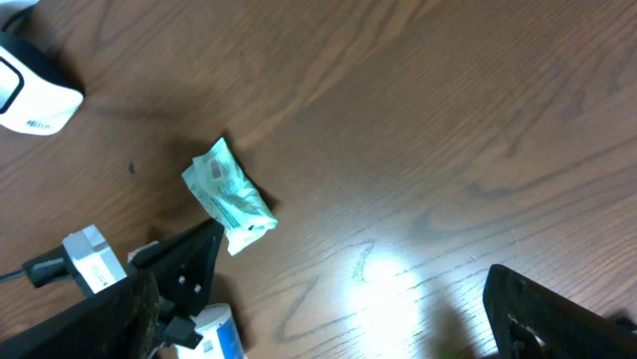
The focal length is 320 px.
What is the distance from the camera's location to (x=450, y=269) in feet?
1.22

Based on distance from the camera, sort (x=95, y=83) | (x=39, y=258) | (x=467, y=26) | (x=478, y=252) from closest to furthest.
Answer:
1. (x=39, y=258)
2. (x=467, y=26)
3. (x=478, y=252)
4. (x=95, y=83)

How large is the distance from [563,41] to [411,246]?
0.26 meters

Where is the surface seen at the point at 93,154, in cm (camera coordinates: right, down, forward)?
(-31.9, -3.4, 45.9)

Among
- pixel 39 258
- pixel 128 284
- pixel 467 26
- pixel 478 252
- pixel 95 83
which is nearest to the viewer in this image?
pixel 128 284

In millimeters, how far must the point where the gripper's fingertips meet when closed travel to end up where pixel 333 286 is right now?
328

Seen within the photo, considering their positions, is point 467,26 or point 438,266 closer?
point 467,26

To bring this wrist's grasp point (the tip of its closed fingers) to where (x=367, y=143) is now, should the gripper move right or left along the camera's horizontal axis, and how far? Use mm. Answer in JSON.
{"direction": "right", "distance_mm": 60}

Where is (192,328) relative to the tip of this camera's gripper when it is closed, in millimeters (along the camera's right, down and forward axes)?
(-107, 96, 185)

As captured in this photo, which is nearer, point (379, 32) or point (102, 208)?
point (379, 32)

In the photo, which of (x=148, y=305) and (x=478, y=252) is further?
(x=478, y=252)

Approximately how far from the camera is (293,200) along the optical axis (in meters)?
0.40

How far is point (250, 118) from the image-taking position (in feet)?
1.31

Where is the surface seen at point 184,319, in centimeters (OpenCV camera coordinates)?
(-11.1, 12.0, 27.3)

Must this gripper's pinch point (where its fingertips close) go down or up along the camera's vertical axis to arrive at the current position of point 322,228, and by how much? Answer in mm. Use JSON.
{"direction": "down", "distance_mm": 27}

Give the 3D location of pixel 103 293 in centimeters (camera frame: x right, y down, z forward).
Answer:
(-5.5, 3.0, 8.2)

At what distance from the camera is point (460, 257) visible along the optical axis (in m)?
0.37

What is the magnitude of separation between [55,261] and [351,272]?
0.958 ft

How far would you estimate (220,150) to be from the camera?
39.6 cm

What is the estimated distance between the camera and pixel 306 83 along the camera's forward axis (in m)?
0.38

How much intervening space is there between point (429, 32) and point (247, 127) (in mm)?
234

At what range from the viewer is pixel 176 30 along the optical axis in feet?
1.33

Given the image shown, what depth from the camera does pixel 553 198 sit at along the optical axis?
1.110ft

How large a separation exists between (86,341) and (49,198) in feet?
1.81

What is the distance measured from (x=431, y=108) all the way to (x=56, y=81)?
47.4 cm

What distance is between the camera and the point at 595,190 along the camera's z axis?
329 mm

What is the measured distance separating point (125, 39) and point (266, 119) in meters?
0.22
